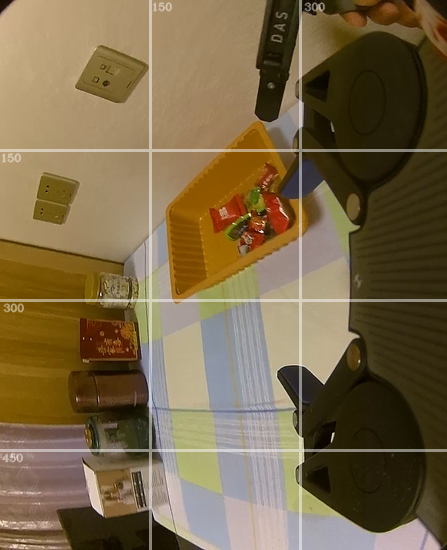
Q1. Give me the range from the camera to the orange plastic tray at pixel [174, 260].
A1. 46.2 cm

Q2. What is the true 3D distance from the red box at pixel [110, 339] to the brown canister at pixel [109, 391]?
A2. 13.2 cm

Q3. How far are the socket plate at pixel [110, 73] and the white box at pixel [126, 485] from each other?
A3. 80.2 cm

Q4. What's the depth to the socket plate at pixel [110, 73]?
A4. 26.5 cm

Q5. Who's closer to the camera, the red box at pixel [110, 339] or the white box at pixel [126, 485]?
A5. The white box

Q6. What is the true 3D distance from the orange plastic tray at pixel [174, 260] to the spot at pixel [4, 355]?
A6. 51.3 cm

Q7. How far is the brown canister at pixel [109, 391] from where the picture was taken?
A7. 53.9 cm

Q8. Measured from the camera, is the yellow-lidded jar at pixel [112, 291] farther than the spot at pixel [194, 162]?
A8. Yep

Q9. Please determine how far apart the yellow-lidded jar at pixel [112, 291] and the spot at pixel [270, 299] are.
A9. 45.7 cm

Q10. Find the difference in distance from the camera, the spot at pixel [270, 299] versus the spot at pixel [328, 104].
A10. 30.6 cm

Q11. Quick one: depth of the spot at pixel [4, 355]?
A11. 46.2 cm

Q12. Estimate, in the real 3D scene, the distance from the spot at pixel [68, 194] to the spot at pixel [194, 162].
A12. 29.2 cm

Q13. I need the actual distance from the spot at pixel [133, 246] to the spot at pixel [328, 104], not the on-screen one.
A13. 74.0 cm

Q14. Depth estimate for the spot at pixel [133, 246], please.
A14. 73.9 cm

